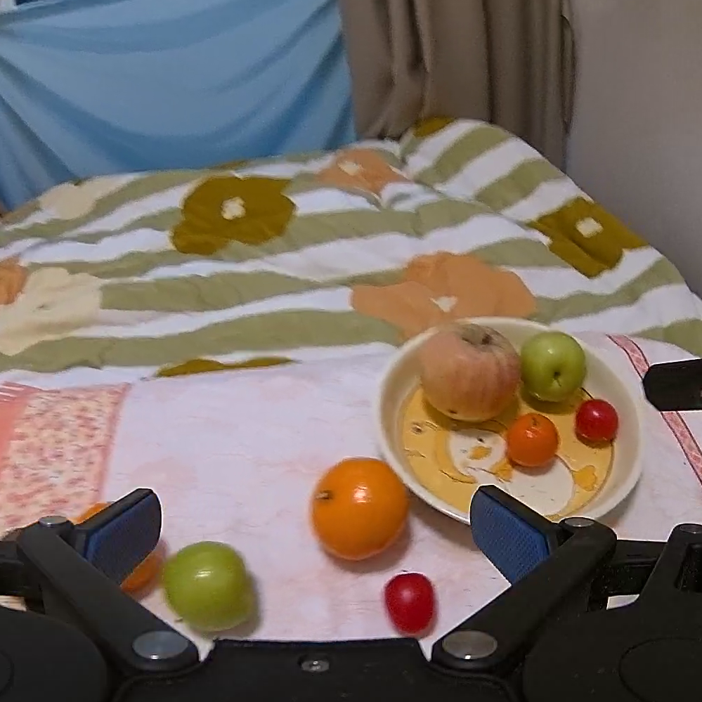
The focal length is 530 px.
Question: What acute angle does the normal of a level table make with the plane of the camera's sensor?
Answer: 41°

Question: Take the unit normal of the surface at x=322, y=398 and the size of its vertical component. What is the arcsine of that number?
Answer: 90°

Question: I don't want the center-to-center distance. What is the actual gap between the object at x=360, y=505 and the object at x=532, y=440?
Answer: 88 millimetres

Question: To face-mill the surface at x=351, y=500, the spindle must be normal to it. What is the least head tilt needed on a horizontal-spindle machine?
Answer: 67°

